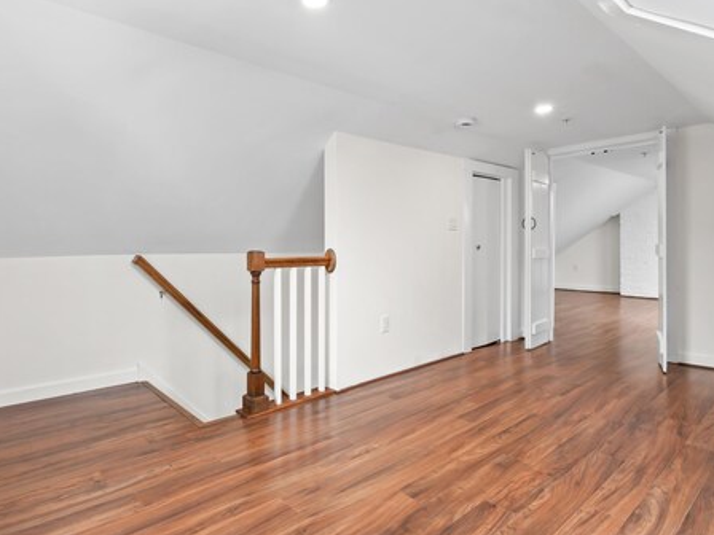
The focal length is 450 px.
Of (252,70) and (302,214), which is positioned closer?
(252,70)

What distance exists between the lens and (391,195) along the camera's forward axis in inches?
134

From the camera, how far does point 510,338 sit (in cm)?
483

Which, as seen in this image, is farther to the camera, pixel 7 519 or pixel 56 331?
pixel 56 331

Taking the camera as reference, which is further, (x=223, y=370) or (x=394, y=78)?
(x=223, y=370)

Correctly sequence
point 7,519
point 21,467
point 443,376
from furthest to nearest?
point 443,376, point 21,467, point 7,519

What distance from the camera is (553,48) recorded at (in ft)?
7.38

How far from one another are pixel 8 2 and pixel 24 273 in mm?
1780

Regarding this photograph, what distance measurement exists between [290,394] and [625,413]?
6.65 feet

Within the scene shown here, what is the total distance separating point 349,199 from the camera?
3.09 metres

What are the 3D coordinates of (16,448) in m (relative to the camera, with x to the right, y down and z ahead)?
(-1.72, 0.91, 2.19)

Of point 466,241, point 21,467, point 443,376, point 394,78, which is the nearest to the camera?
point 21,467

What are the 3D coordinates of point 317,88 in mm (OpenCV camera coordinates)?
(-240, -1070, 2598)

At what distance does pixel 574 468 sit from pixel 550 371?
167 centimetres

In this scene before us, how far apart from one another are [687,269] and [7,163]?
16.4 feet

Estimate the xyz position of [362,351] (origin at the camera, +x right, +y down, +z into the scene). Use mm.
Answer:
(26, 596, 3287)

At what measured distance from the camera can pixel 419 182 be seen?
3.67m

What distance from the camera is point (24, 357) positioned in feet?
9.20

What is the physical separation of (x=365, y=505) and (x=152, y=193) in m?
2.11

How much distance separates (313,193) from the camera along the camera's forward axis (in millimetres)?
3415

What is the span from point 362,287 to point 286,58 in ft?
5.37

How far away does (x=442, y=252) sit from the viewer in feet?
13.0

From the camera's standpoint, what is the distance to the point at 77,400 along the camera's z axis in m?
2.87
